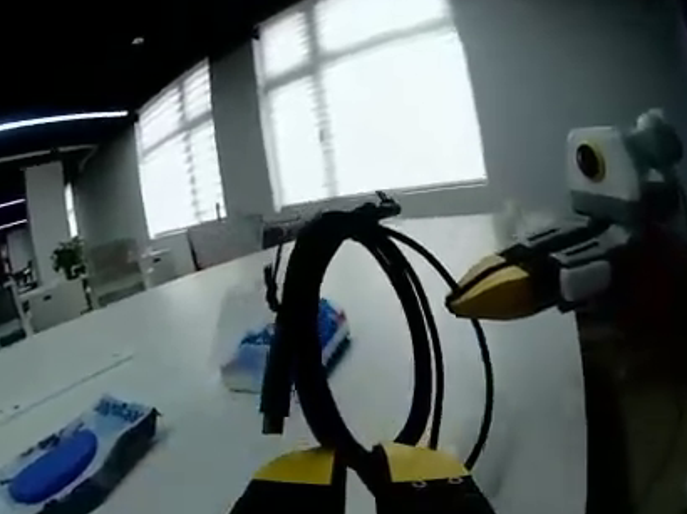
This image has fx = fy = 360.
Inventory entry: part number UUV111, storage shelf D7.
How far off is pixel (158, 421) from whoever took this picture (cm)? Round it. Spell it out.
twenty-eight centimetres

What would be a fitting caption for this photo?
A robot gripper holds up a coiled black cable in a bright office.

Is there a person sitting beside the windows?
No, nobody is seen sitting by the windows.

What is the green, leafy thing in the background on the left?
A potted plant

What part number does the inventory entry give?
The part number is UUV111.

Depth-wise, which is further back, the point at (175, 431) or pixel (354, 91)?
pixel (354, 91)

